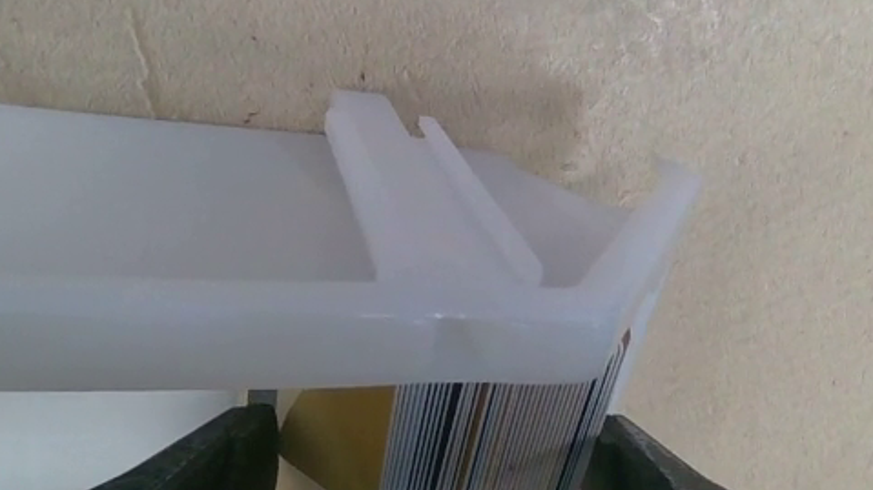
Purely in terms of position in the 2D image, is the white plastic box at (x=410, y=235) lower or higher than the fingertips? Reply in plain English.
The white plastic box at (x=410, y=235) is higher in the 2D image.

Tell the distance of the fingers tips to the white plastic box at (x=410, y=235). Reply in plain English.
The gap is 59 mm.

